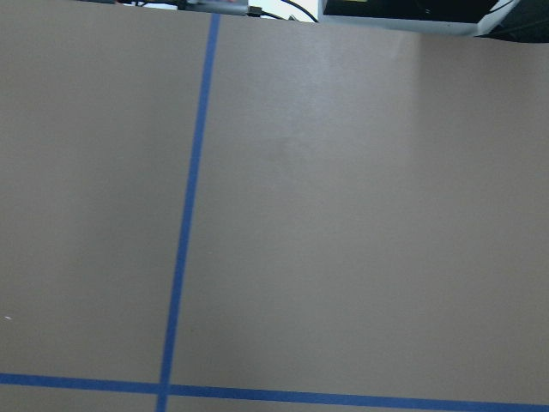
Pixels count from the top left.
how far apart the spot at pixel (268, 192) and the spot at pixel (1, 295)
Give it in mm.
287 millimeters
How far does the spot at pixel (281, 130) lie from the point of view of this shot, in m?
0.430 meters
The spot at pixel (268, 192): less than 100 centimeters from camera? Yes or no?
Yes
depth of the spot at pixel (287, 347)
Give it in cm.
40.0 centimeters
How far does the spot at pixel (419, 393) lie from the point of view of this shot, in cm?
40.0 centimeters
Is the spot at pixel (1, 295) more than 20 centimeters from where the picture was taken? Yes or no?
Yes
